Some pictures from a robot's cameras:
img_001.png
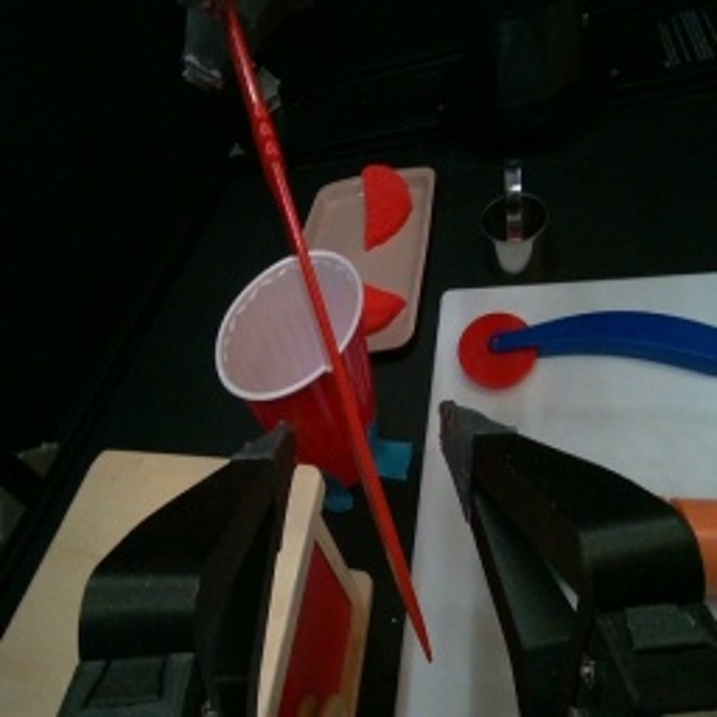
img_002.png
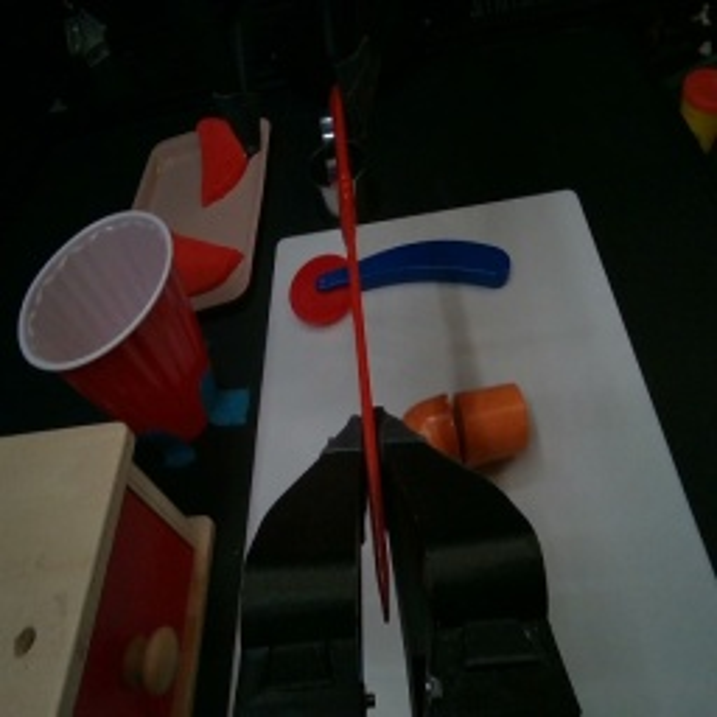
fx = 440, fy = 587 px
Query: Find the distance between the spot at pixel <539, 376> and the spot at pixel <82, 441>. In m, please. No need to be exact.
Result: Around 0.30 m
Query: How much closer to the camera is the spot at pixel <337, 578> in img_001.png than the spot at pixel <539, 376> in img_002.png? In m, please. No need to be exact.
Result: 0.07 m
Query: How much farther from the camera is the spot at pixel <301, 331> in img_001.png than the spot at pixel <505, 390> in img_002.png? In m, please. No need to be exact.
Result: 0.05 m
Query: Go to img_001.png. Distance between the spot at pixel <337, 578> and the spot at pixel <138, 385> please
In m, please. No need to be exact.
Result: Around 0.32 m
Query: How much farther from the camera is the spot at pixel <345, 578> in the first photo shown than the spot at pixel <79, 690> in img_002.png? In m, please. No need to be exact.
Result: 0.08 m
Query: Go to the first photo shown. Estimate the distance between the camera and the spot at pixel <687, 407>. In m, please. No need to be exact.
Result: Around 0.30 m
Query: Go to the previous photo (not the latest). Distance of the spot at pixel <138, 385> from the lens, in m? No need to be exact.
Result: Around 0.48 m
